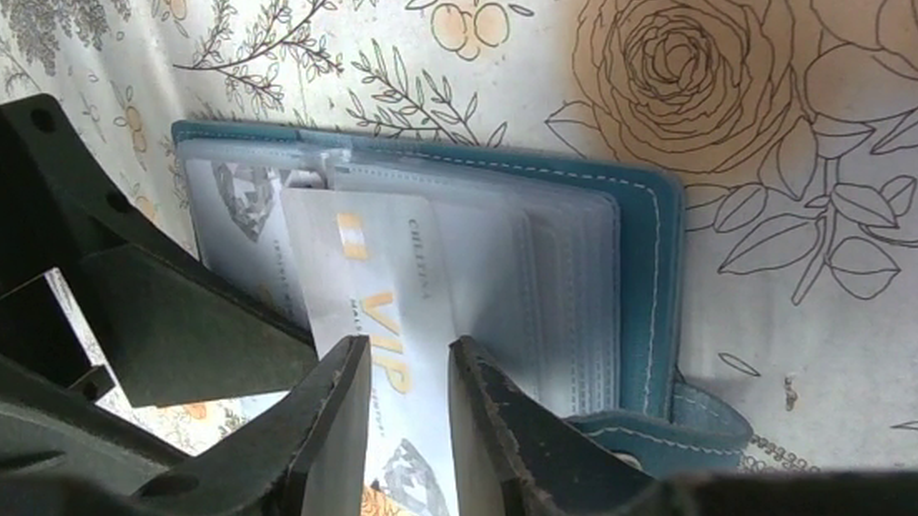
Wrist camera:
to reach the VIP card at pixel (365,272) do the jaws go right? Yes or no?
No
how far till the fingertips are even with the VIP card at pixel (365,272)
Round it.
2 cm
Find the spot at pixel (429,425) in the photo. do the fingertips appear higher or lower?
Higher
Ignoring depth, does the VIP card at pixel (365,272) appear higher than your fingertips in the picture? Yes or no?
Yes
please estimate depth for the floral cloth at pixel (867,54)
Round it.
10 cm
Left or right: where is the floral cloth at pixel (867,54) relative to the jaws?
Right
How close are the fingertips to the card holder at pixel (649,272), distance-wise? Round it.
5 cm
